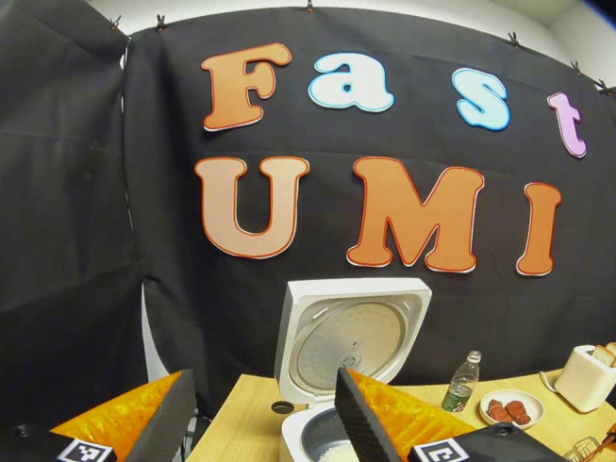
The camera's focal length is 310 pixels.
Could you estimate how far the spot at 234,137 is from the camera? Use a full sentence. From the viewpoint of this photo, the spot at 234,137 is 31.5 inches away.
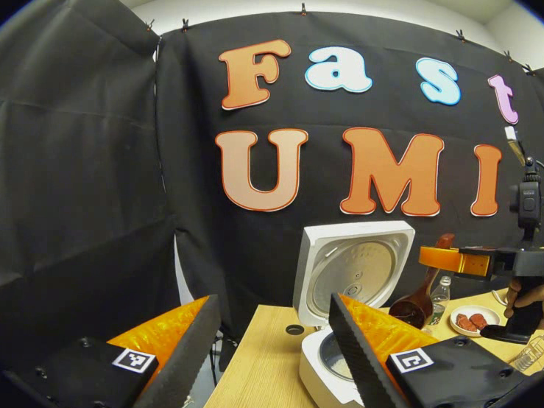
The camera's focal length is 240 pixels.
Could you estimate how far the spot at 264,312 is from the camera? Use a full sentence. From the viewpoint of this photo, the spot at 264,312 is 29.2 inches away.
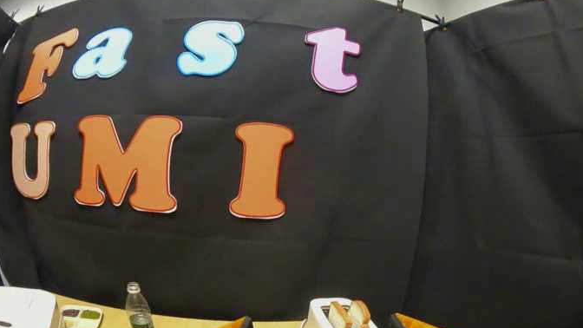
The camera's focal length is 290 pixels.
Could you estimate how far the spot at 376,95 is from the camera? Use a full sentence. From the viewpoint of this photo, the spot at 376,95 is 33.3 inches away.
